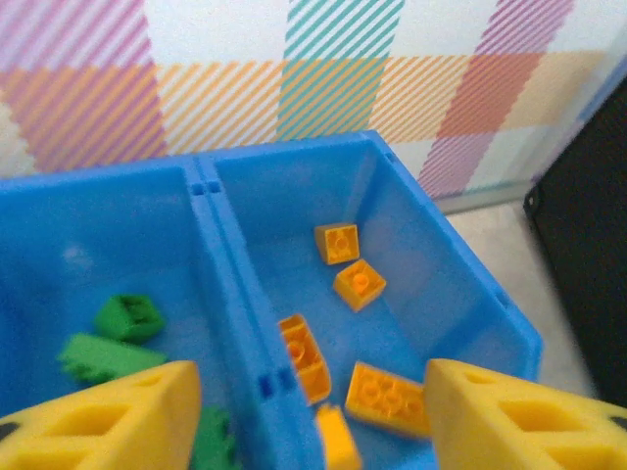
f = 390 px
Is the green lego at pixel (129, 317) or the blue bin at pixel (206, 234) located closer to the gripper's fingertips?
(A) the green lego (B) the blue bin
(B) the blue bin
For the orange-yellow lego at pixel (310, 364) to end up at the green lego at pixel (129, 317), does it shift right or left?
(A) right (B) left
(B) left
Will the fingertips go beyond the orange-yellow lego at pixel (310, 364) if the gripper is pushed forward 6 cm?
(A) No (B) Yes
(A) No
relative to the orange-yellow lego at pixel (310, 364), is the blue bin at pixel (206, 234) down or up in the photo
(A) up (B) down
(A) up
